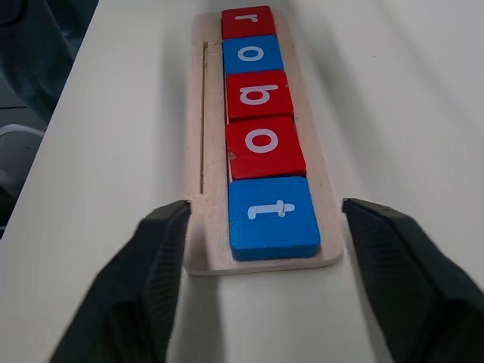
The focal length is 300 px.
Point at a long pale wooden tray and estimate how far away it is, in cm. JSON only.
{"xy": [207, 249], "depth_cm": 11.4}
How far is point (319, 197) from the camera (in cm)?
12.3
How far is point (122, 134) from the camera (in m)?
0.159
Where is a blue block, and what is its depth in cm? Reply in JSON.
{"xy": [268, 231], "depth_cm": 10.4}
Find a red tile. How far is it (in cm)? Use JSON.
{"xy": [262, 147], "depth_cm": 12.9}
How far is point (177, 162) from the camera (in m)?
0.147
